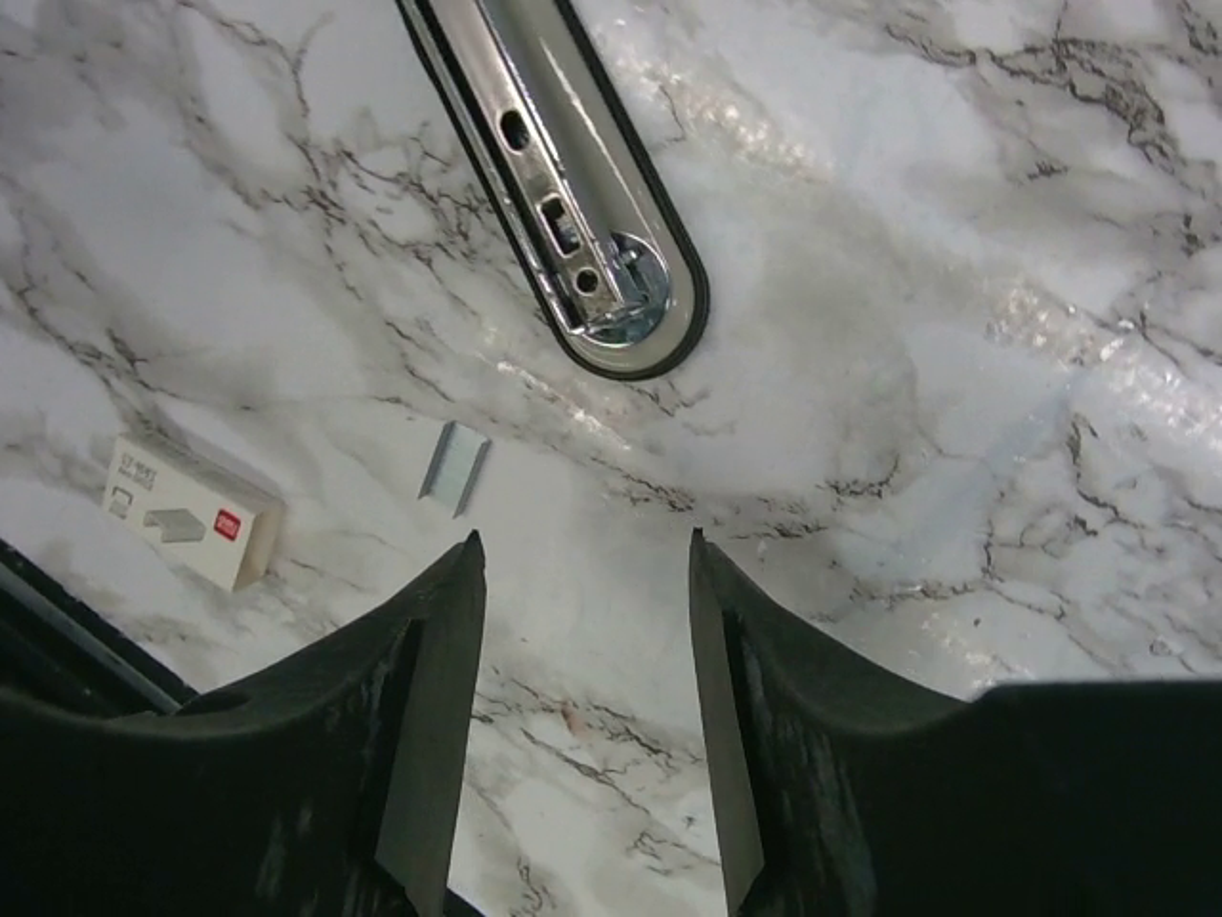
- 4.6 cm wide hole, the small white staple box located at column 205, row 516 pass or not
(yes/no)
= Yes
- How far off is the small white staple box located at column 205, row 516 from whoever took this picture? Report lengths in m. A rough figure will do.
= 0.23
